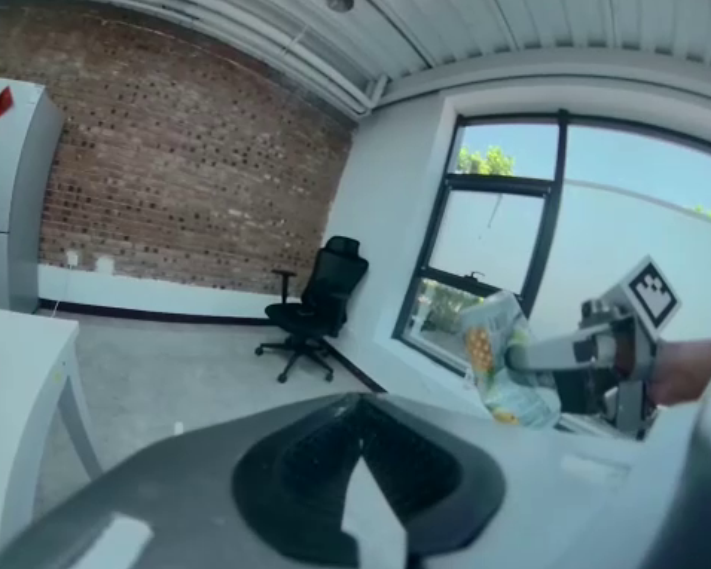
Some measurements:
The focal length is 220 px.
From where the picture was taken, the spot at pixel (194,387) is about 1.07 metres away.
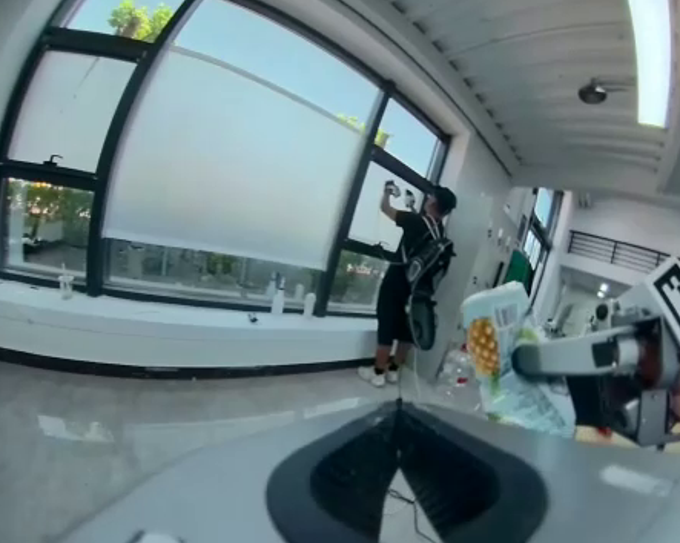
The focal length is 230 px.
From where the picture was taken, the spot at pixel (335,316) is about 1.98 metres away.
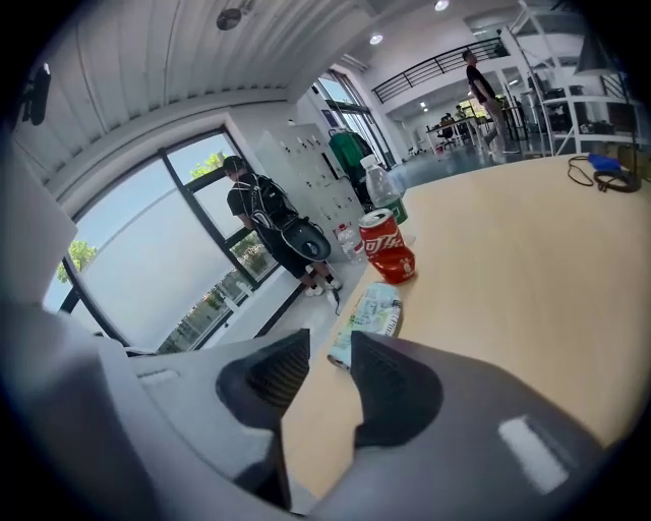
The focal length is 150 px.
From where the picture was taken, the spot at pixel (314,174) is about 1.63 metres away.
